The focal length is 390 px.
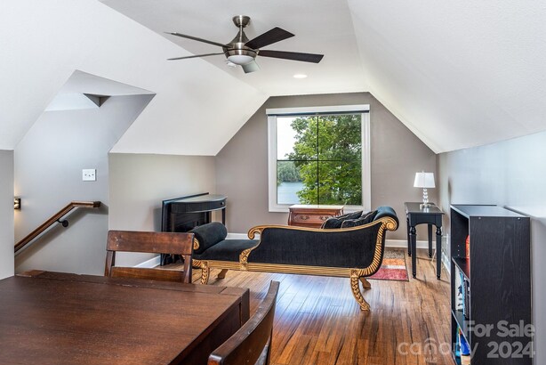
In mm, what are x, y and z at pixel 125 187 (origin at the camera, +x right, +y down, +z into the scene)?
(-1665, 55, 4430)

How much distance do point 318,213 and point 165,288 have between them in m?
4.19

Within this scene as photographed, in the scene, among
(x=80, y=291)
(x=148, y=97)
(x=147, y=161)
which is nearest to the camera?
(x=80, y=291)

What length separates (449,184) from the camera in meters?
4.51

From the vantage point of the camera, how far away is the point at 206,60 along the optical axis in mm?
3997

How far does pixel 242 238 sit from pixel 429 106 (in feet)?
13.6

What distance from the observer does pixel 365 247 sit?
3401 millimetres

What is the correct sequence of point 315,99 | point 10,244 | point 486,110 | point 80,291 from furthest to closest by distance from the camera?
point 315,99
point 10,244
point 486,110
point 80,291

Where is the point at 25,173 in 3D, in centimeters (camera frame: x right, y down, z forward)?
(-285, -11, 450)

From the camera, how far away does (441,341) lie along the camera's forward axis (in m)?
2.76

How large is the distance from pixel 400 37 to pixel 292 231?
6.25 feet

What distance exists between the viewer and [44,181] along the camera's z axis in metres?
4.45

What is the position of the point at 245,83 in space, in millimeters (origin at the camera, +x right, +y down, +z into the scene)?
(-358, -1308, 5179)

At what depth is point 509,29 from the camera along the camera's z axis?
3.87ft

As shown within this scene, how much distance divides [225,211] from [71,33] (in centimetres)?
427

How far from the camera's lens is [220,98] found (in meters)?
5.04

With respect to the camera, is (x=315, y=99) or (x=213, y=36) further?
(x=315, y=99)

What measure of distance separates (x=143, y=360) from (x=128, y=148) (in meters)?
3.78

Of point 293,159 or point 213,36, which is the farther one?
point 293,159

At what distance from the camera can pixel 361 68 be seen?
177 inches

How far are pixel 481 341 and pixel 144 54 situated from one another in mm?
3123

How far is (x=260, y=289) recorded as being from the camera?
4006 mm

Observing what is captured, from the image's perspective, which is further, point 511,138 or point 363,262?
point 363,262
